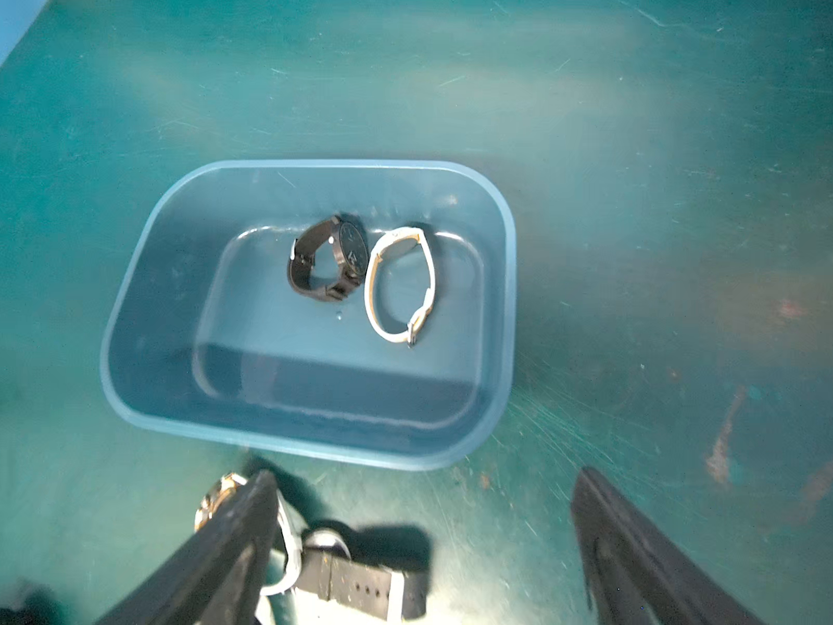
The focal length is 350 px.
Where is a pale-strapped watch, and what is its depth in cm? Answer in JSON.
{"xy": [396, 235], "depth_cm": 24.9}
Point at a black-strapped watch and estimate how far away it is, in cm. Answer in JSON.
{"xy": [338, 233], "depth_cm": 24.4}
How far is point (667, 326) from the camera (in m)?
0.24
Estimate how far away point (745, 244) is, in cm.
24.5
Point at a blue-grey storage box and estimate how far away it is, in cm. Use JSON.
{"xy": [234, 361], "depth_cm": 26.6}
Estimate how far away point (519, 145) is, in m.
0.29
